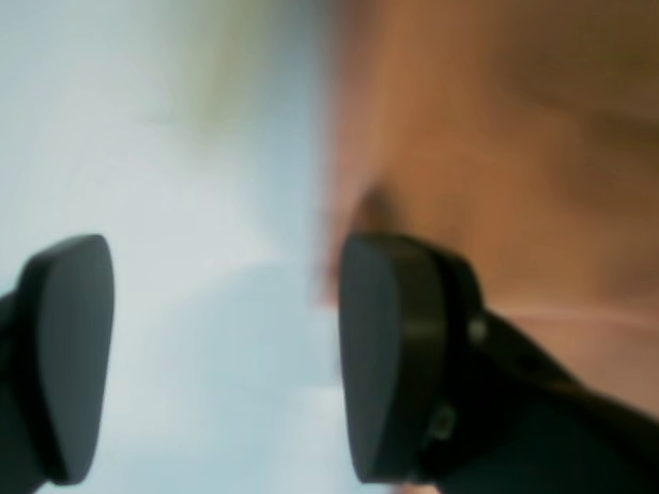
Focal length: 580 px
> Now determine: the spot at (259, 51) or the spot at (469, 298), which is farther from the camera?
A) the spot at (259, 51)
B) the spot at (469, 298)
A
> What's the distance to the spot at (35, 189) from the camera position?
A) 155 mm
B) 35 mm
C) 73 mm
A
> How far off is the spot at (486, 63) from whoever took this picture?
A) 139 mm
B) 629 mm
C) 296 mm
A
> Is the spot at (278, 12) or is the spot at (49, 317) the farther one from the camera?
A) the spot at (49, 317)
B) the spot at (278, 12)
B
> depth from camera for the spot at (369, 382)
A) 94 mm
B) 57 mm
A
